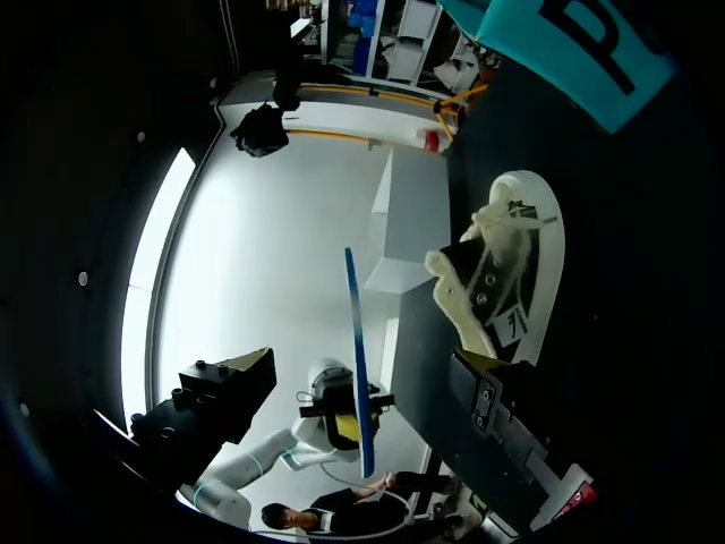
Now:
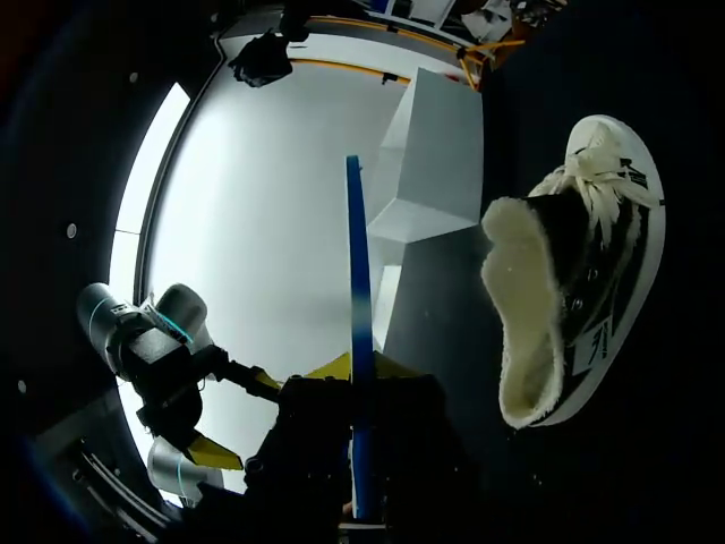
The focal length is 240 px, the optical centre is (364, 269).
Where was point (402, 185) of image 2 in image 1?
[388, 246]
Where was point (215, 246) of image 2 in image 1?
[226, 308]
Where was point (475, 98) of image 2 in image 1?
[439, 164]
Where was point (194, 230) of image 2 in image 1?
[205, 292]
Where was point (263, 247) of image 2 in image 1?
[272, 309]
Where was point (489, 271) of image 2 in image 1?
[437, 294]
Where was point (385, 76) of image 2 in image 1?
[371, 142]
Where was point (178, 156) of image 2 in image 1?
[186, 221]
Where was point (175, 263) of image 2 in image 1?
[186, 322]
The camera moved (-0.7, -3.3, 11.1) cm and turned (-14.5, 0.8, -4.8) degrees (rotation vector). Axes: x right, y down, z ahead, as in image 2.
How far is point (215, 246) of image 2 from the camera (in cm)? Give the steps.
In image 1: (226, 308)
Lens distortion: too large to triangulate
Estimated depth ≈ 147.6 cm
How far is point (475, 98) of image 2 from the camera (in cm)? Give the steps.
In image 1: (439, 164)
Lens distortion: too large to triangulate
Estimated depth ≈ 34.1 cm
